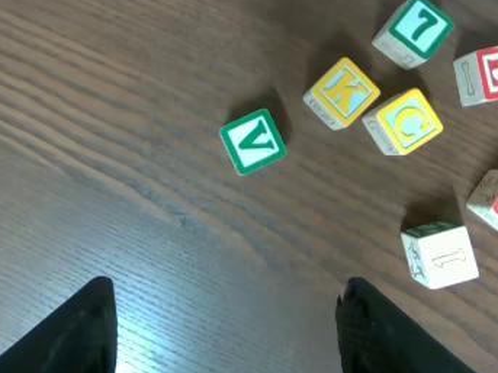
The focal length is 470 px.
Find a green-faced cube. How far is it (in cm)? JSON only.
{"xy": [251, 137], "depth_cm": 26.9}
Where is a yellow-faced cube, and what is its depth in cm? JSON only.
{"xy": [402, 122], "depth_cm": 27.1}
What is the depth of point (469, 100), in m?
0.292
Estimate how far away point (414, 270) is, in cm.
28.6
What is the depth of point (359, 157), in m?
0.300
